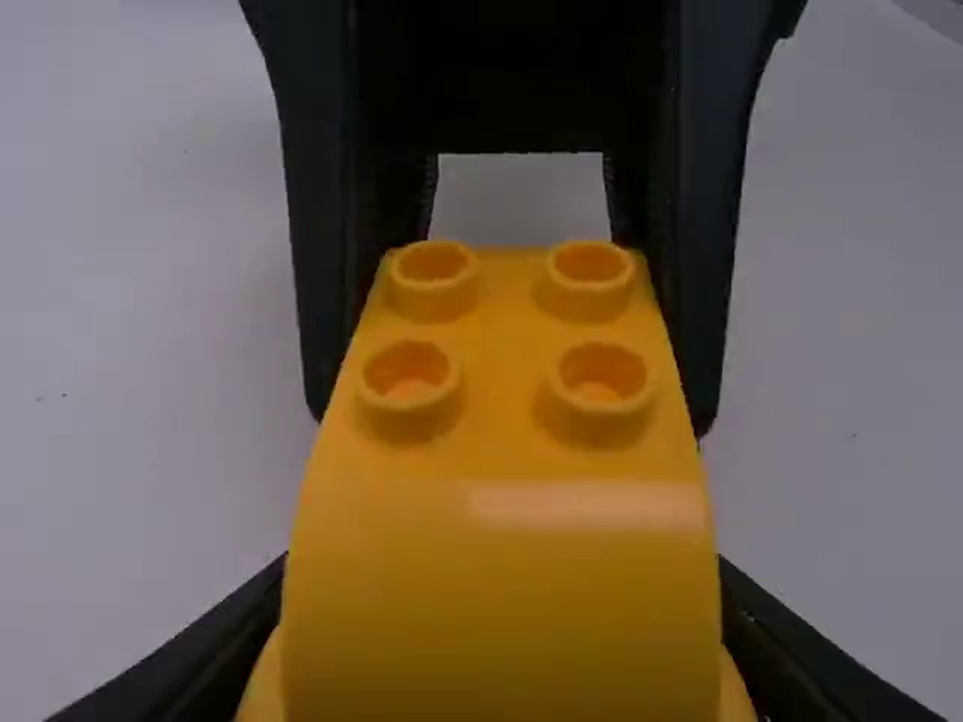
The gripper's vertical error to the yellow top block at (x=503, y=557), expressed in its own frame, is 4 cm up.
